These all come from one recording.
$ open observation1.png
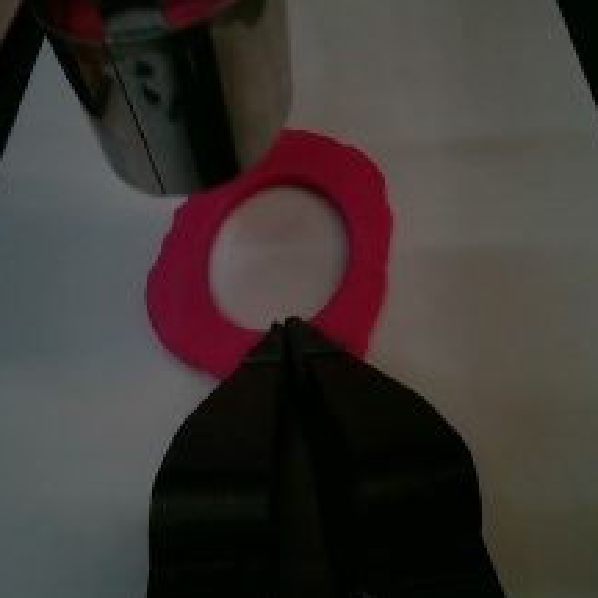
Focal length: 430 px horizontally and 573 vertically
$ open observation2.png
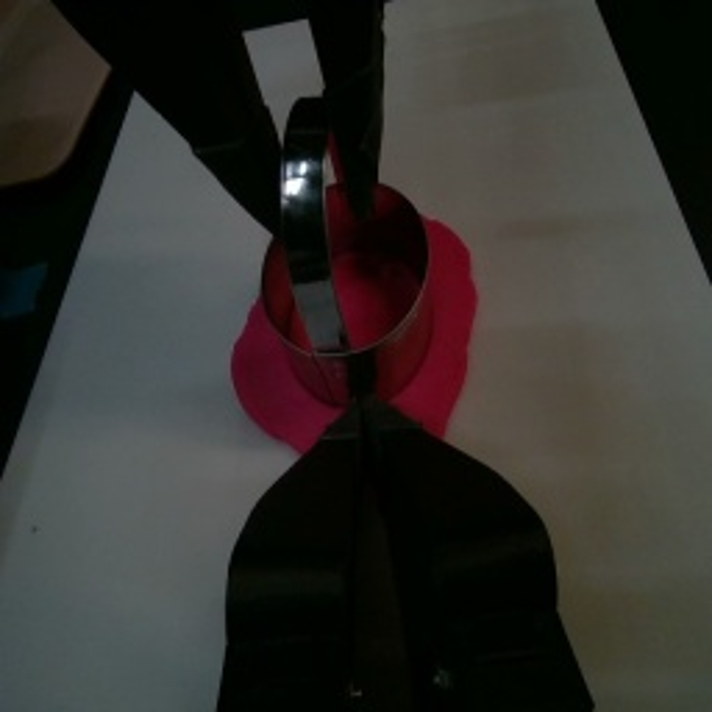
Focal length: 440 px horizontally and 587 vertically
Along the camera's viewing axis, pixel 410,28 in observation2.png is 243 mm out.
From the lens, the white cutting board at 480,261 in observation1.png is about 156 mm away.
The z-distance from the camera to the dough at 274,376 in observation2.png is 158 mm.
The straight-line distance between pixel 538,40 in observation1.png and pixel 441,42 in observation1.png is 41 mm.
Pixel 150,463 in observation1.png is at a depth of 142 mm.
